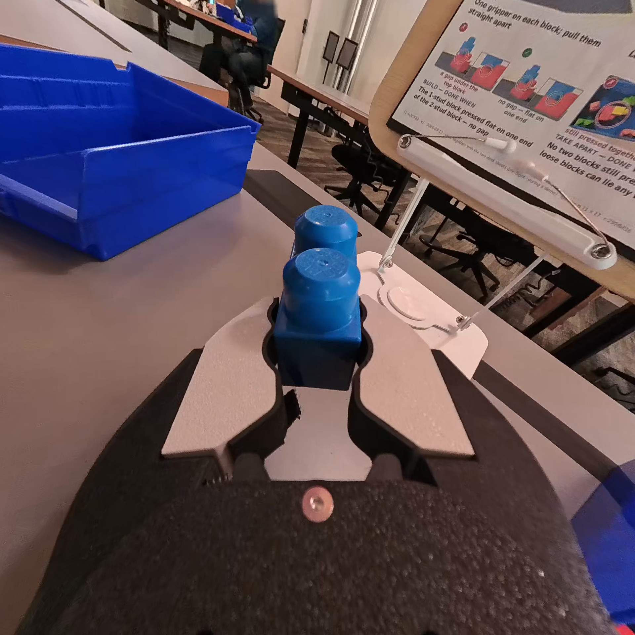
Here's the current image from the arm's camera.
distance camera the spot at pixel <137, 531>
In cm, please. That's 4.6 cm.
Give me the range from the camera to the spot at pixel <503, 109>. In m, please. Maybe 0.236 m.
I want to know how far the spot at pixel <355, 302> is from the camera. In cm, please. Approximately 9.6 cm.
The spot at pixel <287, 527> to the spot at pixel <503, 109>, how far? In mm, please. ~337 mm
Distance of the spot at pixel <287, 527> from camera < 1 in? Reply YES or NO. NO
